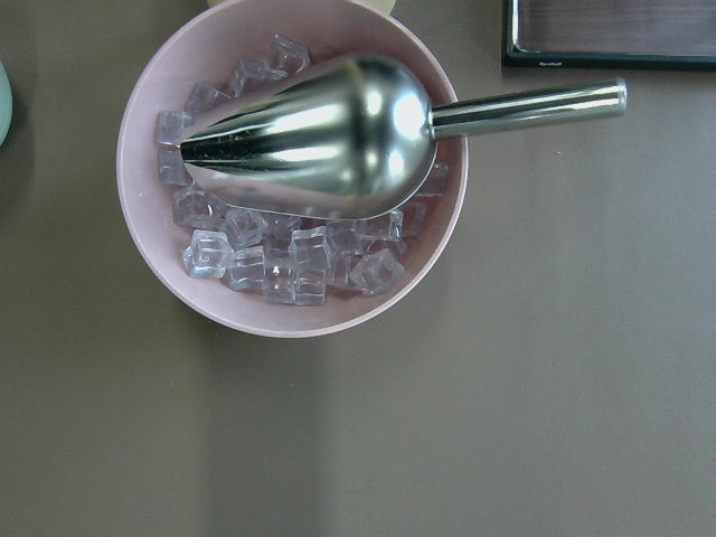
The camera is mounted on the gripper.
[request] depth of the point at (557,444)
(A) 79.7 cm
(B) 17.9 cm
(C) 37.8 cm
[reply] (C)
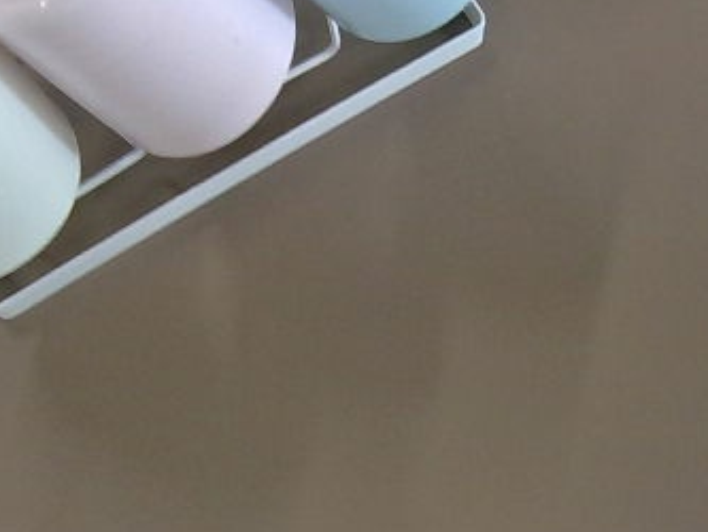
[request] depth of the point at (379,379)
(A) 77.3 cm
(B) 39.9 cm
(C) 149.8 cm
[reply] (B)
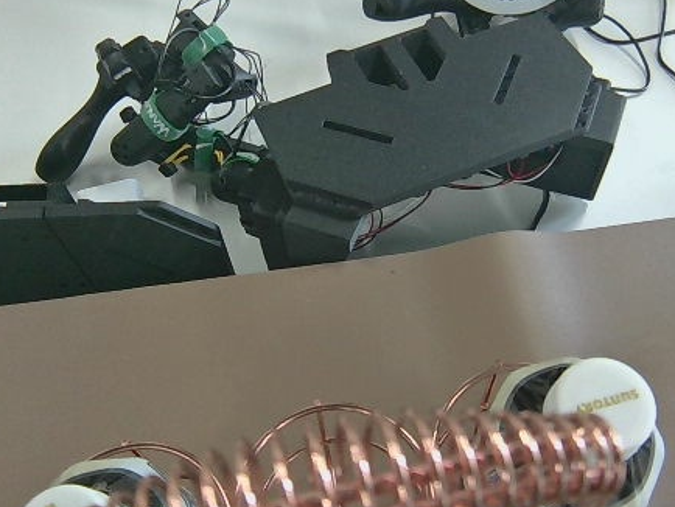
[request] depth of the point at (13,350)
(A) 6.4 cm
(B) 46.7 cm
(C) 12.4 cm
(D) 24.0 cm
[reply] (B)
